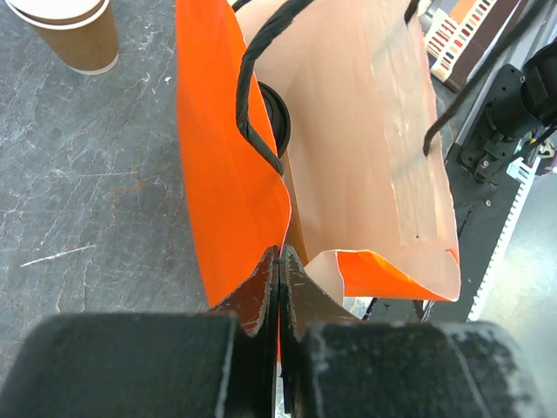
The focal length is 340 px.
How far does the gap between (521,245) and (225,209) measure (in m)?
0.44

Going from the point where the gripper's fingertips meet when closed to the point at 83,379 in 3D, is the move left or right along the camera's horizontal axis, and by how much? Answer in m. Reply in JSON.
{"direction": "left", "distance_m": 0.017}

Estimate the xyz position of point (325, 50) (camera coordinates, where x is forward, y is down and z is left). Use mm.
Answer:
(257, -121, -31)

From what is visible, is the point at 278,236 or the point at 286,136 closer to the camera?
the point at 278,236

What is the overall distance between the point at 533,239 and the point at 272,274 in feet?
1.63

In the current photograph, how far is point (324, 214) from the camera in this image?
1.031ft

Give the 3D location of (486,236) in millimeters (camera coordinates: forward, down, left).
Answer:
(449, 35, -270)

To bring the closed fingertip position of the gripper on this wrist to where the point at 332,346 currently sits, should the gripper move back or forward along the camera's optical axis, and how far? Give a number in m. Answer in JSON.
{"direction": "back", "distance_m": 0.117}

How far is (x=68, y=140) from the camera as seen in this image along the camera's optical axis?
37.0cm

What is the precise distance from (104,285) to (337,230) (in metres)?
0.24

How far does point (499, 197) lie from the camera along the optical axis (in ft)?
1.53

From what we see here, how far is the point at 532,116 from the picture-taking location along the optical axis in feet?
1.39

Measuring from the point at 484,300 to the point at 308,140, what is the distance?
313mm

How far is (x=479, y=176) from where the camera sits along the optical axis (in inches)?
18.17

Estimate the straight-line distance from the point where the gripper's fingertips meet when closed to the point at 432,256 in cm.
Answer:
8.2

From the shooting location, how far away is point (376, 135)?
224 millimetres

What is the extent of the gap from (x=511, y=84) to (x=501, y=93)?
25mm

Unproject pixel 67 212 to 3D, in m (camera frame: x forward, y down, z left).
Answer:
(0.354, 0.002, 0.226)

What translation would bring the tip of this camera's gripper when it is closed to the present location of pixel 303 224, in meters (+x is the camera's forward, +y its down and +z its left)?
(0.199, -0.004, -0.022)

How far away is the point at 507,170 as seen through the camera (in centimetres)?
48.1

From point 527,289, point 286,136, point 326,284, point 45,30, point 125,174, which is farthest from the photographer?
point 527,289

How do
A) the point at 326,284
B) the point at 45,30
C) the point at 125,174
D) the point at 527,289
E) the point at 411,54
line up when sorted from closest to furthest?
the point at 326,284 < the point at 411,54 < the point at 45,30 < the point at 125,174 < the point at 527,289

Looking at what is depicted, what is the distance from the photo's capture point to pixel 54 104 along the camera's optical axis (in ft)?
1.23

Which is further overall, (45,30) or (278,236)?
(45,30)

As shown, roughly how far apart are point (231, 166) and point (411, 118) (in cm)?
10.5

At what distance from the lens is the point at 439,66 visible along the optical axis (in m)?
0.48
